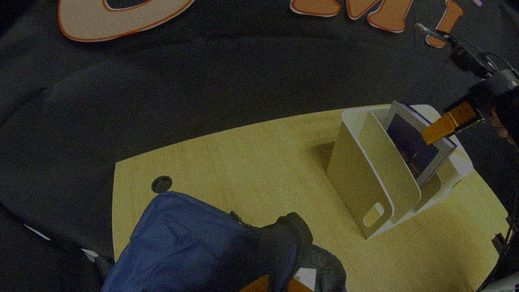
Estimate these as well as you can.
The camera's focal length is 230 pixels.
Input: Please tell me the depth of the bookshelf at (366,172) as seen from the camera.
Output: 0.386 m
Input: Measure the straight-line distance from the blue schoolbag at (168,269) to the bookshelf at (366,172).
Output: 0.408 m
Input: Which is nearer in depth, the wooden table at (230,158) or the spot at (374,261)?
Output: the spot at (374,261)
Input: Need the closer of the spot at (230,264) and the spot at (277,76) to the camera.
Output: the spot at (230,264)
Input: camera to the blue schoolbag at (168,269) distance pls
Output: 0.287 m
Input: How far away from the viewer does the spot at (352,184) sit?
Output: 0.441 m
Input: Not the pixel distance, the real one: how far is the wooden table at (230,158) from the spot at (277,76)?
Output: 0.273 m
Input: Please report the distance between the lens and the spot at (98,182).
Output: 0.529 m
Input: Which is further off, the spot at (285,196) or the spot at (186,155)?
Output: the spot at (186,155)
